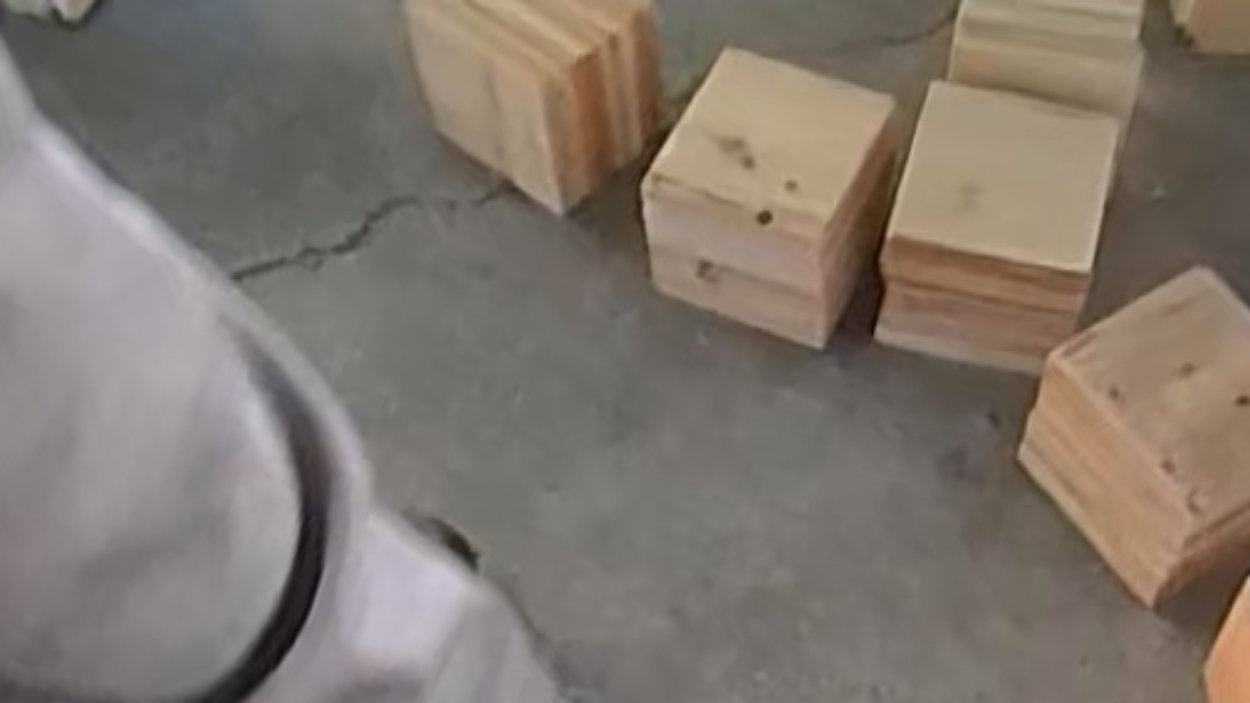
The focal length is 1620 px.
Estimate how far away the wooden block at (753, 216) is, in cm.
79.0
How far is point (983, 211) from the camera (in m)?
0.726
